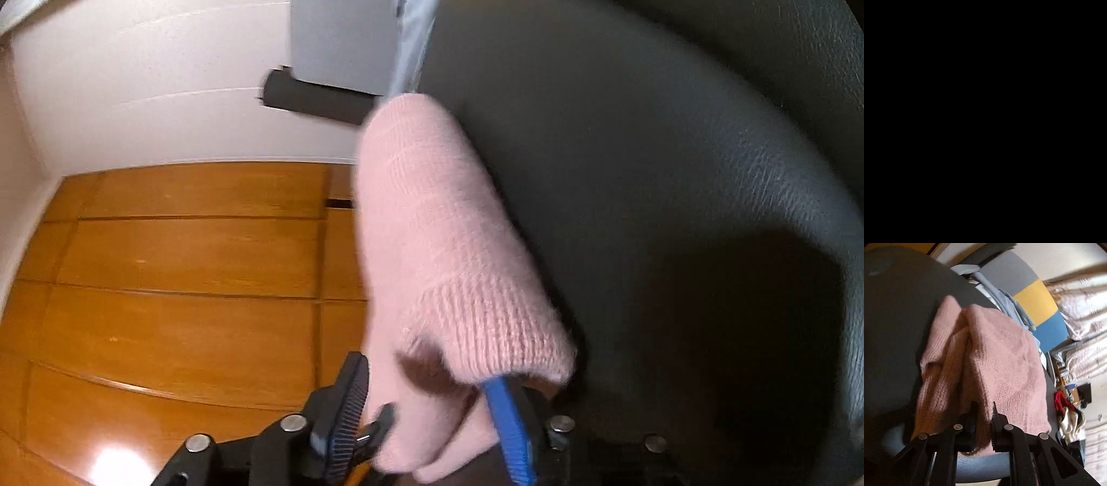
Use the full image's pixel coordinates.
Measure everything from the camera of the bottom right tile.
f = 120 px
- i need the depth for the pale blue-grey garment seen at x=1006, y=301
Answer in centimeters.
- It's about 76.0 centimeters away.
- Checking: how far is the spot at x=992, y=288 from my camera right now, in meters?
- Around 0.709 meters.
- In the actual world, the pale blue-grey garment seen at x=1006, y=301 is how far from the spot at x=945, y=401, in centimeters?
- Around 84.4 centimeters, point to point.
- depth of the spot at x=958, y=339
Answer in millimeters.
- Looks like 160 millimeters.
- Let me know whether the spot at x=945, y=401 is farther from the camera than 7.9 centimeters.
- yep
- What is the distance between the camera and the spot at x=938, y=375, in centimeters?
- Roughly 13.9 centimeters.
